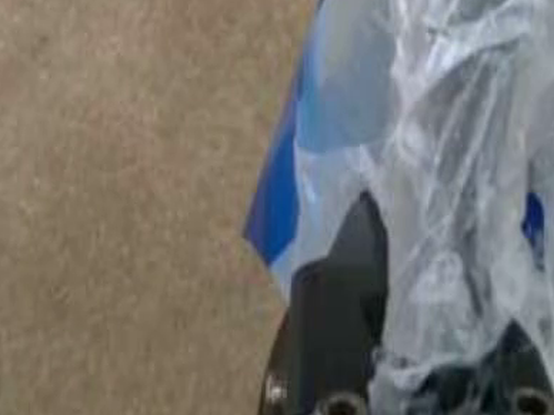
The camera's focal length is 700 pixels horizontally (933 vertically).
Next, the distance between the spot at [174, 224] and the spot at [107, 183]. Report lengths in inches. ~2.0 inches.
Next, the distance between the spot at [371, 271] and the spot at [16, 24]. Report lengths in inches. ~18.2 inches.
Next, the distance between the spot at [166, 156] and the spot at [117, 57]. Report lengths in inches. ~3.0 inches.
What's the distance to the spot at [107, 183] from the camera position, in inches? ~18.4 inches.
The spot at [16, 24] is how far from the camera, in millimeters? ~520 millimeters.
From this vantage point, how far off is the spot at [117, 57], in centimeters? ~51.3 centimeters.
